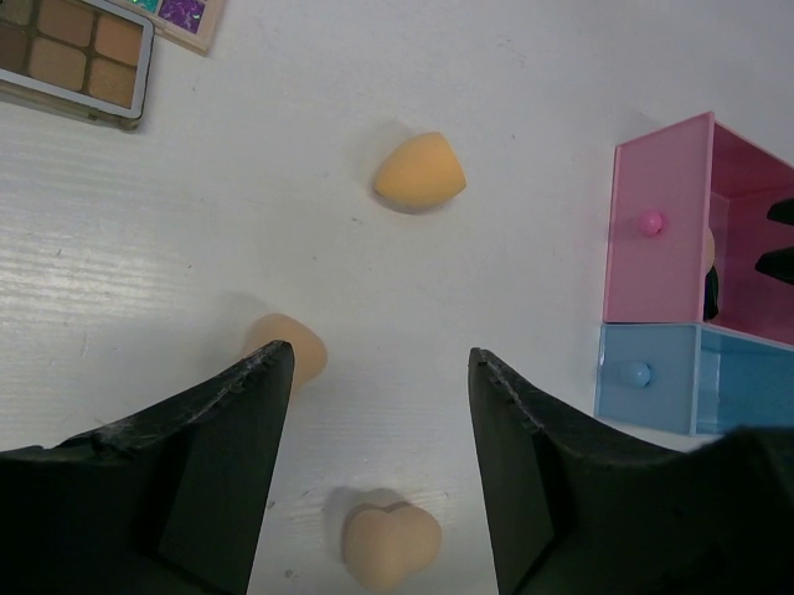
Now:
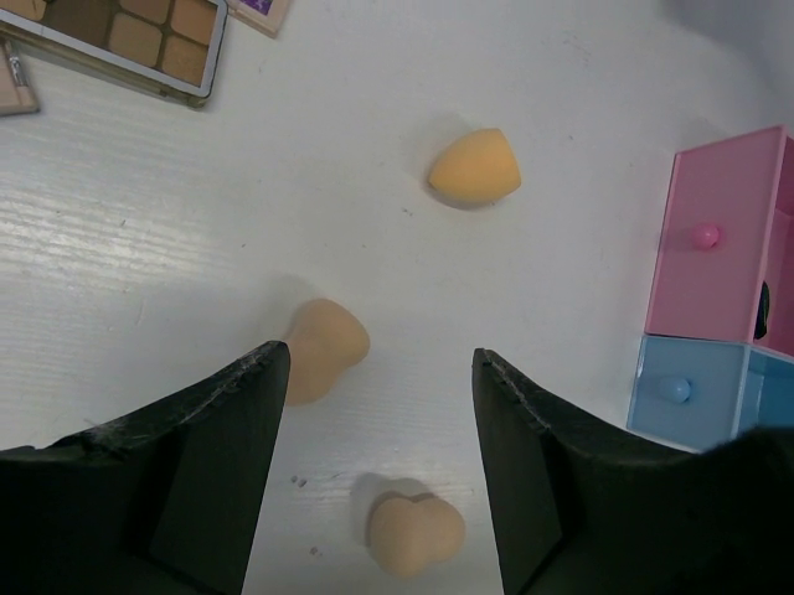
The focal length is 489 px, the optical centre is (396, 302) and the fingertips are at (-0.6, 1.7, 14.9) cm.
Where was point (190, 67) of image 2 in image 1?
[118, 89]
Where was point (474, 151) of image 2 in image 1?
[418, 156]
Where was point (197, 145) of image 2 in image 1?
[133, 168]
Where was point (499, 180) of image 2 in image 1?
[444, 183]
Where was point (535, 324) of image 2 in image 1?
[495, 322]
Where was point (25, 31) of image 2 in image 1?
out of view
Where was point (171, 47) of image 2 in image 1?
[97, 70]
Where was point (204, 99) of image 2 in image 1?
[136, 121]
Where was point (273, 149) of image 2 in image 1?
[213, 167]
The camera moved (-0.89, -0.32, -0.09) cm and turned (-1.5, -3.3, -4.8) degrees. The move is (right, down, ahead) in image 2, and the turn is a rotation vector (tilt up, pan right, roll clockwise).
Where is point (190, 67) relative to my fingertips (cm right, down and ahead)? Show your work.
In image 1: (118, 89)
Lens distortion: small
Corrected for the turn = (118, 89) rotated by (1.5, 3.3, 4.8) degrees = (170, 59)
Parallax in x = 170 - 190 = -20 px
Pixels from centre = 170 - 396 = -226 px
Depth = (focal length · move right - pixels from centre · move ahead) / parallax = (489 · (-0.89) - (-226) · (-0.09)) / (-20) = (-435.21 - 20.34) / (-20) = -455.55 / (-20) = 22.8 cm
Right of the camera ≈ -9.8 cm
Down from the camera ≈ -11.1 cm
Offset = (right, down, depth) - fingertips = (-9.8, -11.1, 22.8) - (-0.6, 1.7, 14.9) = (-9.2, -12.8, 7.9) cm
Between the fingers? no
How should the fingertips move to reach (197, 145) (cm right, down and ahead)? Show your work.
In image 1: (133, 168)
Lens distortion: small, but the parallax is too slight for a reliable depth
Estimated depth ≈ 23.3 cm
Right of the camera = (x - centre x) · depth / focal length = (197 - 396) · 23.3 / 489 = -9.5 cm
Down from the camera = (y - centre y) · depth / focal length = (145 - 302) · 23.3 / 489 = -7.5 cm
Offset = (right, down, depth) - fingertips = (-9.5, -7.5, 23.3) - (-0.6, 1.7, 14.9) = (-8.9, -9.2, 8.4) cm
Between the fingers? no
